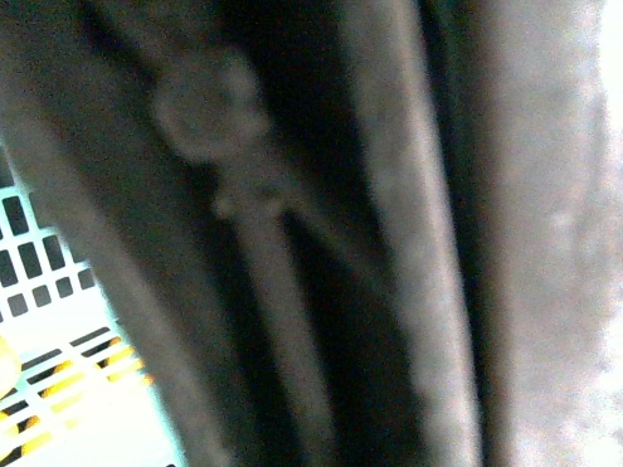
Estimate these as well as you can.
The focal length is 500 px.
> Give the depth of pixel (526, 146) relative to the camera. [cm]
6.1 centimeters
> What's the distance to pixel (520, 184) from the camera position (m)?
0.063 meters
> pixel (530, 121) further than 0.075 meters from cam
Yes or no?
No
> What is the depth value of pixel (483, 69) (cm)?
5.9 centimeters
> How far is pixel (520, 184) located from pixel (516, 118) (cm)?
0.8 centimeters
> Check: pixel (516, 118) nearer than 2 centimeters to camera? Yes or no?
No
